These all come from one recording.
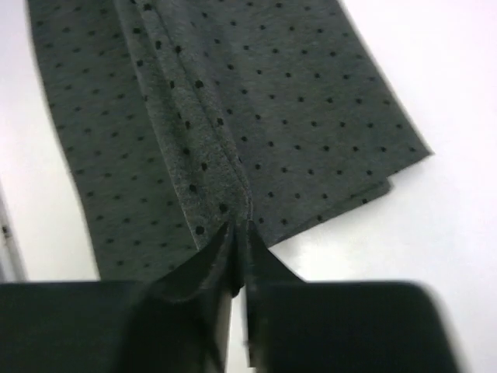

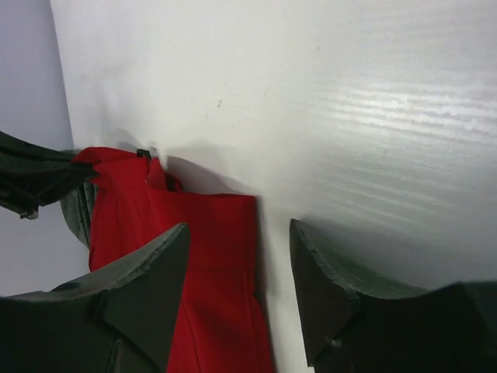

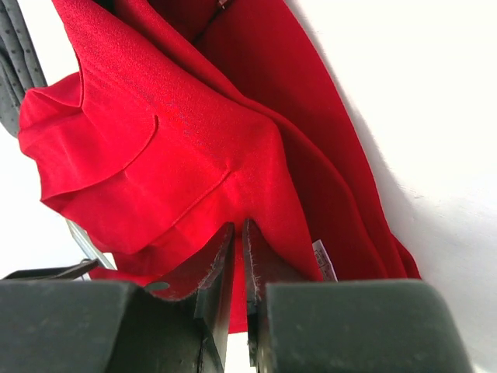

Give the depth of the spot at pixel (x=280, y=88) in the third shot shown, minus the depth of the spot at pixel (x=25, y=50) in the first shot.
-0.16 metres

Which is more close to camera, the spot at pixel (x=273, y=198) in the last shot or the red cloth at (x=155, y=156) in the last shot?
The spot at pixel (x=273, y=198) in the last shot

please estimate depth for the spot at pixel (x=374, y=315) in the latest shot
~0.03 metres

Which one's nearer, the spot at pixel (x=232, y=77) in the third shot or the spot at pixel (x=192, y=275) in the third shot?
The spot at pixel (x=192, y=275) in the third shot

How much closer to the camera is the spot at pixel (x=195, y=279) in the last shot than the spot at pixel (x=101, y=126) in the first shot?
0.18 metres

